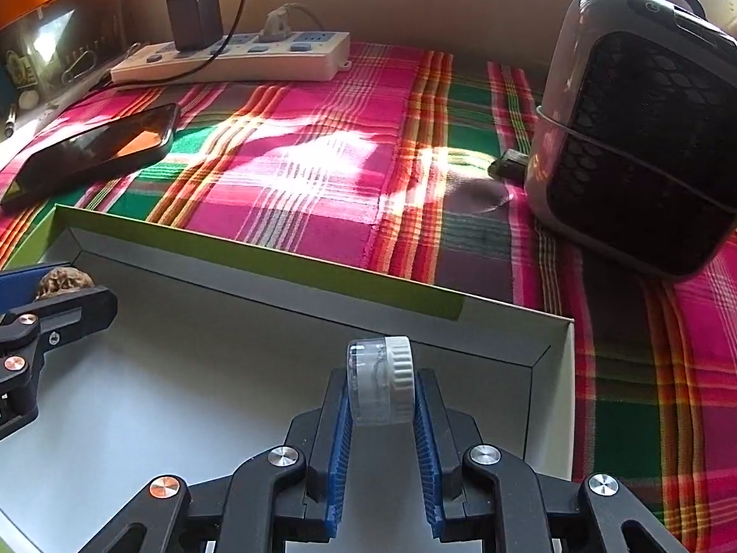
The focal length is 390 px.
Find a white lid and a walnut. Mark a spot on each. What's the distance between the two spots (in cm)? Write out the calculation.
White lid: pixel (381, 378), depth ~ 10.4 cm
Walnut: pixel (62, 281), depth ~ 12.3 cm
Offset in the image plane ~ 13.5 cm
Depth offset = 12.3 - 10.4 = 1.9 cm
Distance = sqrt(offset in the image plane**2 + depth offset**2) = sqrt(13.5**2 + 1.9**2) = 13.6 cm
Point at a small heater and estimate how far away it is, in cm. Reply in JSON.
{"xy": [660, 137], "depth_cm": 12.2}
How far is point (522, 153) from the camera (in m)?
0.226
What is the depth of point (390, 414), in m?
0.106
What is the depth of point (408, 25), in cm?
37.0
